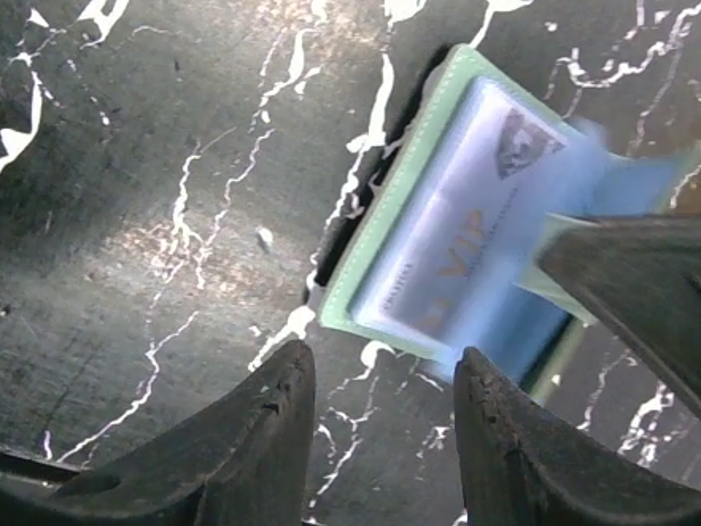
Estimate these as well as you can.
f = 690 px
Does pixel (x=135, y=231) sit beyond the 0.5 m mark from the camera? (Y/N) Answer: N
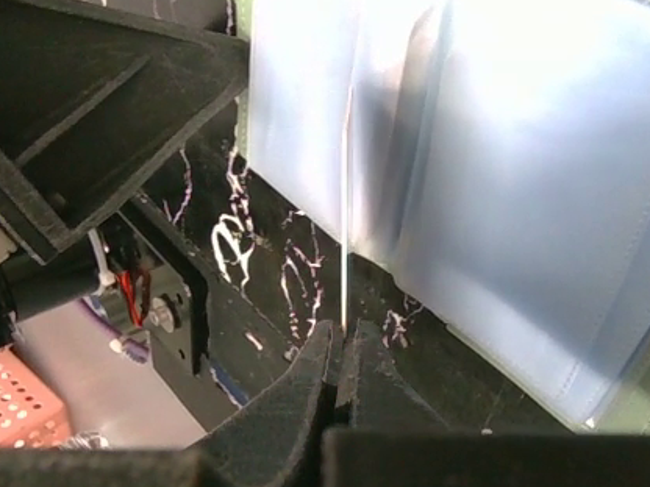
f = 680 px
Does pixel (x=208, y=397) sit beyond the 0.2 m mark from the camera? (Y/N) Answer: Y
